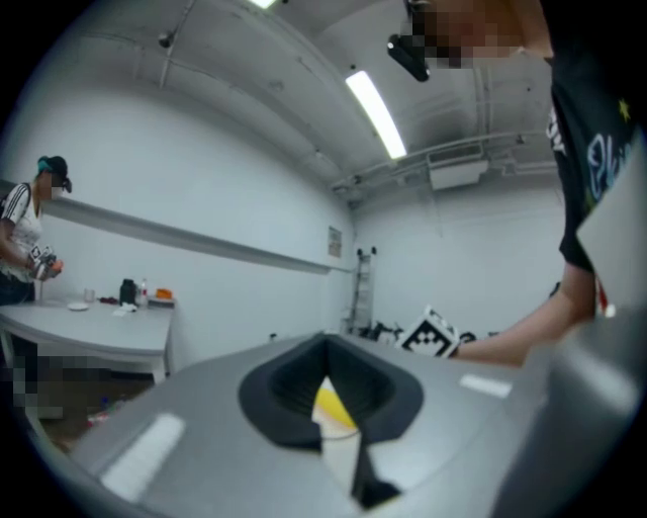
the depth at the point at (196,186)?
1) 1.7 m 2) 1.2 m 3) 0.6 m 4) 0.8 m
2
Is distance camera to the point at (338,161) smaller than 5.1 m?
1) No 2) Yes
2
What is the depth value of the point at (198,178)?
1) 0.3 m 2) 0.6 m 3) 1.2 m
3
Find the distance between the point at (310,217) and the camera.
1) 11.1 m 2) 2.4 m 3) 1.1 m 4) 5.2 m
2
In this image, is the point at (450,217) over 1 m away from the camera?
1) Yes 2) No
1
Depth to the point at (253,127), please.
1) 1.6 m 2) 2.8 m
1
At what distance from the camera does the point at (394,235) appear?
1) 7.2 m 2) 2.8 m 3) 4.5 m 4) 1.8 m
2
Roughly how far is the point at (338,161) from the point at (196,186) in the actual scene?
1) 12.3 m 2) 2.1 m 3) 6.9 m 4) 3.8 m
2
